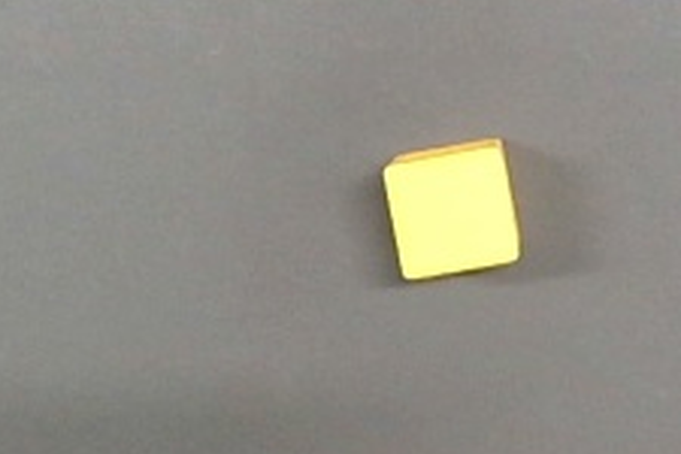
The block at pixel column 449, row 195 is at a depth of 49.5 centimeters.
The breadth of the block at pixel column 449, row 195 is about 5.1 centimeters.
